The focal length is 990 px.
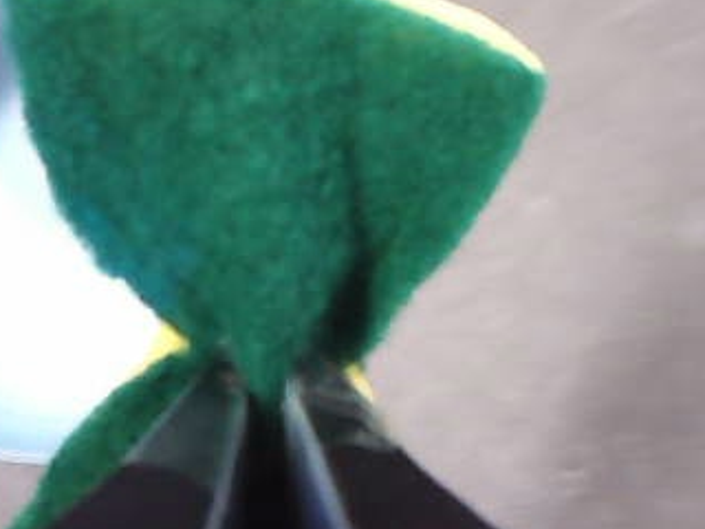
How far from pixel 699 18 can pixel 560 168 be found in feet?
0.42

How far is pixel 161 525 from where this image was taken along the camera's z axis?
86 mm

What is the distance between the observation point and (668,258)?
47.2 cm

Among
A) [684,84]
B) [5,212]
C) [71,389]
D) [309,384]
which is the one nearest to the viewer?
[309,384]

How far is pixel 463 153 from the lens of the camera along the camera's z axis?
0.14m

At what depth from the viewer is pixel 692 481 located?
424mm

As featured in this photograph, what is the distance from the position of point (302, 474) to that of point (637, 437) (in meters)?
0.36

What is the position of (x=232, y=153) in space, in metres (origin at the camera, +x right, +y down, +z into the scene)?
(-0.016, -0.015, 0.129)

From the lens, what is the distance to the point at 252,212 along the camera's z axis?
128 mm

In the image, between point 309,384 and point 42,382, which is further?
point 42,382

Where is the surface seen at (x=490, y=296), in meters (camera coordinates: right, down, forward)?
(0.062, 0.014, 0.459)

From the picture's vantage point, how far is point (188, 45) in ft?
0.43

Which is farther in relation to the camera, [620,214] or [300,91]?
[620,214]

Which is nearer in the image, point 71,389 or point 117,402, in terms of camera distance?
point 117,402

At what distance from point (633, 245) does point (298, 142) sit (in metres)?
0.37

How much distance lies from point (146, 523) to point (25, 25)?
0.08 m

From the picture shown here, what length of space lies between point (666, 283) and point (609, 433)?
79 mm

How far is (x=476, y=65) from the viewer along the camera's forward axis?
5.47 inches

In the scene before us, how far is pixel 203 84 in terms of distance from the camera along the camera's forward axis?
0.13 meters

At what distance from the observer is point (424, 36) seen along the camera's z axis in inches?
5.41

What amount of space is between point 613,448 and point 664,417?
2.7cm

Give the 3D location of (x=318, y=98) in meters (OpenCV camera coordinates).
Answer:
(-0.005, -0.022, 0.132)

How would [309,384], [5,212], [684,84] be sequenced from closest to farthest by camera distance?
[309,384] < [5,212] < [684,84]
